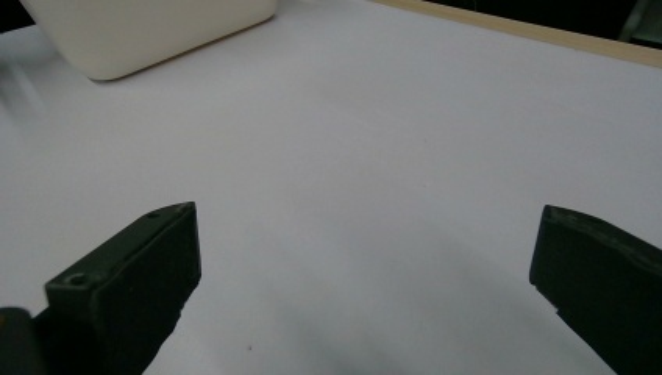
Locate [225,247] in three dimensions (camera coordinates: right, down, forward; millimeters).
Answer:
(-59, 34, 193)

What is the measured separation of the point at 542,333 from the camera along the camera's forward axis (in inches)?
5.69

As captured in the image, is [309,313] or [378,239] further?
[378,239]

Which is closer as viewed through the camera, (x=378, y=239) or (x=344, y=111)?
(x=378, y=239)

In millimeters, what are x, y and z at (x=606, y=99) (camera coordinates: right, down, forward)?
(211, -67, 257)

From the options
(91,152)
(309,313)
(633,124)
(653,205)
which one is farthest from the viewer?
(91,152)

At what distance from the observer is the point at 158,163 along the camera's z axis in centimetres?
25.2

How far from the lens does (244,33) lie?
41.3 centimetres

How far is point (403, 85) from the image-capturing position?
0.299 m

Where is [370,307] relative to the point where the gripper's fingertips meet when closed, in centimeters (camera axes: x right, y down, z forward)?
(1.0, 5.0, 4.8)

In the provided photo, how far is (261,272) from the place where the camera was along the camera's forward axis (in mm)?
179

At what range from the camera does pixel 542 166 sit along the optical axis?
21.3 centimetres

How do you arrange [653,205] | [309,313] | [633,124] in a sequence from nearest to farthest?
[309,313]
[653,205]
[633,124]

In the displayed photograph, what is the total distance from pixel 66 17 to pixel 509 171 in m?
0.378

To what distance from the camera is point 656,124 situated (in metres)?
0.231

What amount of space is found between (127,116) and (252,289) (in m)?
0.225

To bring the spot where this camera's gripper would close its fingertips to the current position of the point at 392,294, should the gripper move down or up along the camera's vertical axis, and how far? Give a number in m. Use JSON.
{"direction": "down", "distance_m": 0.045}

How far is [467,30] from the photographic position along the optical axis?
0.366 m

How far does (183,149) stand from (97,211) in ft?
0.237

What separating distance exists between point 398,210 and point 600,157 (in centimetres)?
13.6

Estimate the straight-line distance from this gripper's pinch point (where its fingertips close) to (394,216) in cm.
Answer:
9.0

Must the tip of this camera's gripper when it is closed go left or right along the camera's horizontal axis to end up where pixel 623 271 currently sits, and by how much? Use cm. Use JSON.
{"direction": "right", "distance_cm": 4.7}

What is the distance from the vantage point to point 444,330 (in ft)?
0.490

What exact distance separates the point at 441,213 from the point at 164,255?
158 millimetres

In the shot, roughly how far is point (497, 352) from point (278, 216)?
13.0 centimetres

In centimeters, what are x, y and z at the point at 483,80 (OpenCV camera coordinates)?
(13.2, -9.3, 29.3)

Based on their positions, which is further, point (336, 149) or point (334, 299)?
point (336, 149)
